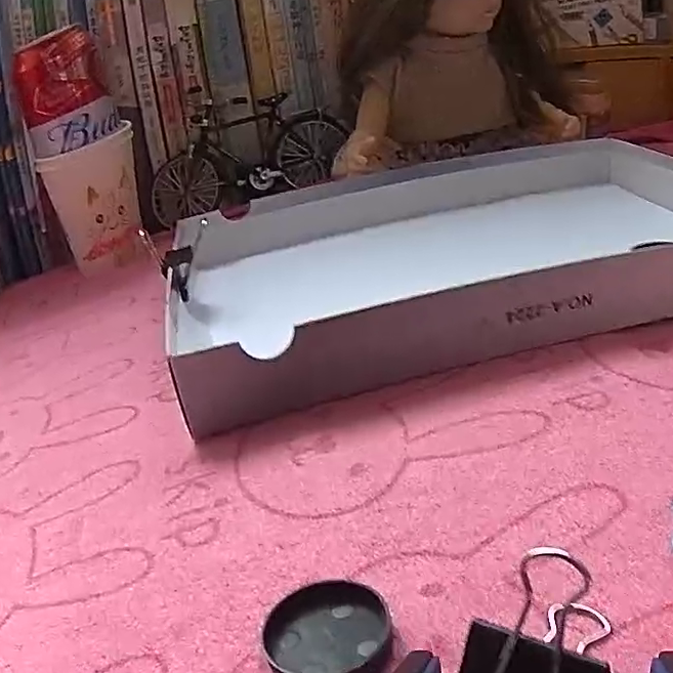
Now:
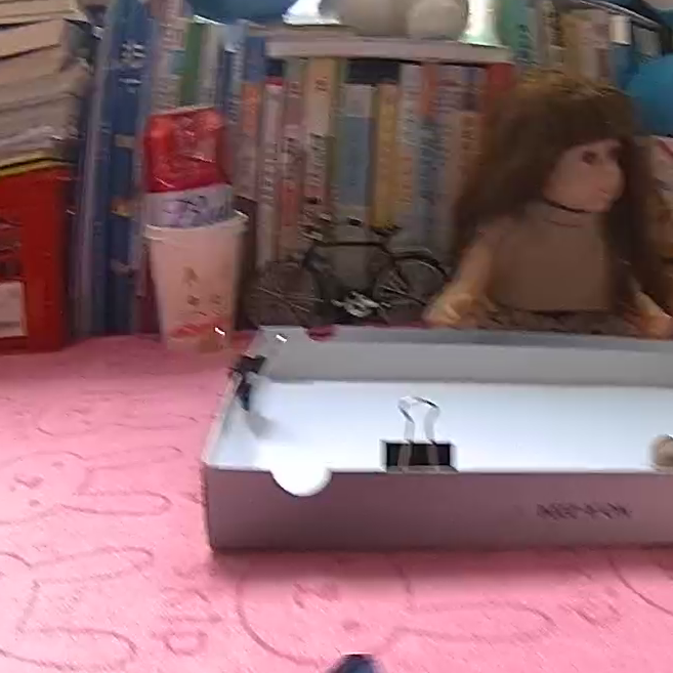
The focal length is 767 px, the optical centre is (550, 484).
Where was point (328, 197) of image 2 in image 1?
[207, 83]
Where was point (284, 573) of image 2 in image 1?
[273, 440]
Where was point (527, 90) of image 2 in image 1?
out of view
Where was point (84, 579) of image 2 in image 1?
[78, 508]
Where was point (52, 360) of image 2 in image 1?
out of view
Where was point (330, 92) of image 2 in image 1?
out of view
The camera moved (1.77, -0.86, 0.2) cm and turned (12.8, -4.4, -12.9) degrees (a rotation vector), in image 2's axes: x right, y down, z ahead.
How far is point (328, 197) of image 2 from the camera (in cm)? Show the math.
Same point in image 1: (207, 83)
Lens distortion: too large to triangulate
Depth by eye ≈ 59.7 cm
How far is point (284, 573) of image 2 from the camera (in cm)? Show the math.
Same point in image 1: (273, 440)
Lens distortion: too large to triangulate
Depth by eye ≈ 27.0 cm
